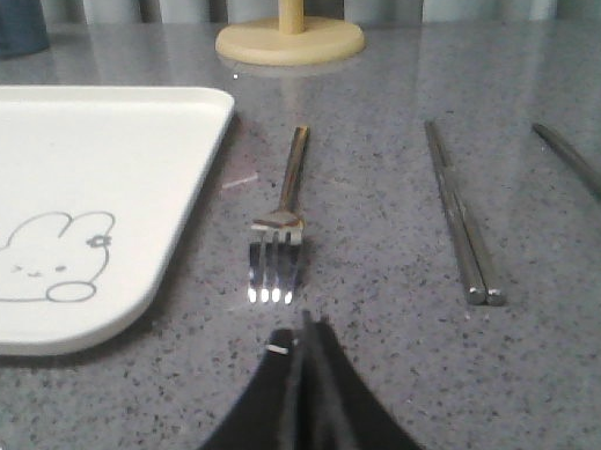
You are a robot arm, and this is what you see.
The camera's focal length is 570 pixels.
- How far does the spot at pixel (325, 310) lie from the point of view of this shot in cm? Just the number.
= 22.7
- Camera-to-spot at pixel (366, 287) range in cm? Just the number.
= 23.9
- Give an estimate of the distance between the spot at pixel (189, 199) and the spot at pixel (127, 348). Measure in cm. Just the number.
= 9.0
